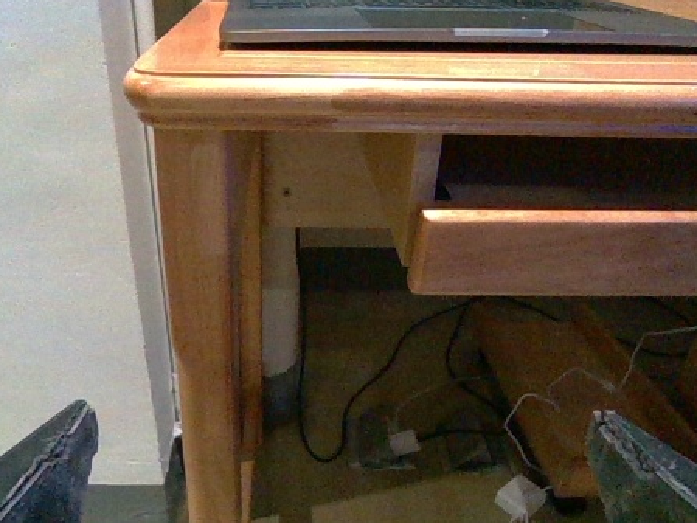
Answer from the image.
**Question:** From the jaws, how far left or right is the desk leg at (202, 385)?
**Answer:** 6.4 centimetres left, roughly.

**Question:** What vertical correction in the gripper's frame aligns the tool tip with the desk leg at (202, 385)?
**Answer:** It's 18.3 centimetres down.

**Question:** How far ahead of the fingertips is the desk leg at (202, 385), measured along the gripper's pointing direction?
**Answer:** Roughly 24.7 centimetres ahead of the tips.

